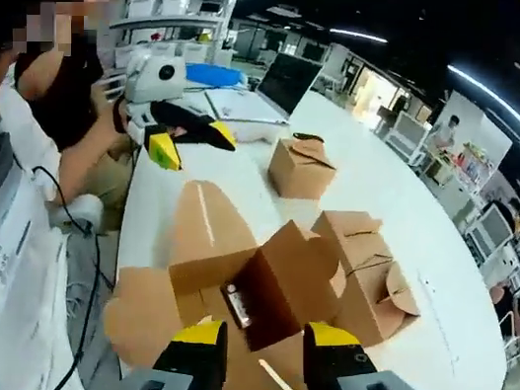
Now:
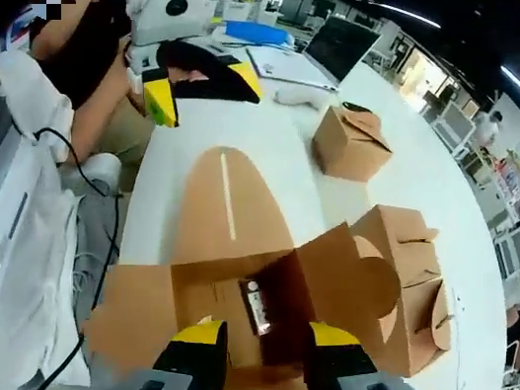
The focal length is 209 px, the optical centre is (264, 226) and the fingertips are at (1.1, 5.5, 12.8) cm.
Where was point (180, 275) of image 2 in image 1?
[173, 280]
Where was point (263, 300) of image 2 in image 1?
[241, 298]
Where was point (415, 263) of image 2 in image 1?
[365, 250]
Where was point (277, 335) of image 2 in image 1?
[258, 326]
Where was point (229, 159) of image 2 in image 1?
[203, 189]
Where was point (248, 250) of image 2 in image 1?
[225, 252]
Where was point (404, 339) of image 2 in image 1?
[367, 310]
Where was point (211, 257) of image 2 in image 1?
[200, 257]
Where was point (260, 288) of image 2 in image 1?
[237, 289]
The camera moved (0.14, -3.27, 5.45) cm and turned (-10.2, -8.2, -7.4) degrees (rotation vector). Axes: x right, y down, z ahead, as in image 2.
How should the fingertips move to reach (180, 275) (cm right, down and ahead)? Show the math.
Match in image 1: (173, 280)
Lens distortion: small
Without the rotation = (173, 280) rotated by (10.2, 8.2, 7.4) degrees = (205, 231)
Disparity in y = 231 − 275 = -44 px
Pixels from centre = 231 − 226 = 5 px
Depth = (focal length × move down − pixels from centre × move ahead) ÷ disparity = (209 × (-3.27) − 5 × 5.45) ÷ (-44) = (-683.43 − 27.25) ÷ (-44) = -710.68 ÷ (-44) = 16.2 cm
Right of the camera ≈ -7.1 cm
Down from the camera ≈ 4.1 cm
From the fingertips = (right, down, depth) − fingertips = (-7.1, 4.1, 16.2) − (1.1, 5.5, 12.8) = (-8.2, -1.4, 3.4) cm
Between the fingers? no
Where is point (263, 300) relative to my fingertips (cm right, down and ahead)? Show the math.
Match in image 1: (241, 298)
Lens distortion: small
Without the rotation = (241, 298) rotated by (10.2, 8.2, 7.4) degrees = (265, 257)
Disparity in y = 257 − 300 = -43 px
Pixels from centre = 257 − 226 = 31 px
Depth = (focal length × move down − pixels from centre × move ahead) ÷ disparity = (209 × (-3.27) − 31 × 5.45) ÷ (-43) = (-683.43 − 168.95) ÷ (-43) = -852.38 ÷ (-43) = 19.8 cm
Right of the camera ≈ -0.2 cm
Down from the camera ≈ 7.4 cm
From the fingertips = (right, down, depth) − fingertips = (-0.2, 7.4, 19.8) − (1.1, 5.5, 12.8) = (-1.3, 1.9, 7.0) cm
Between the fingers? no
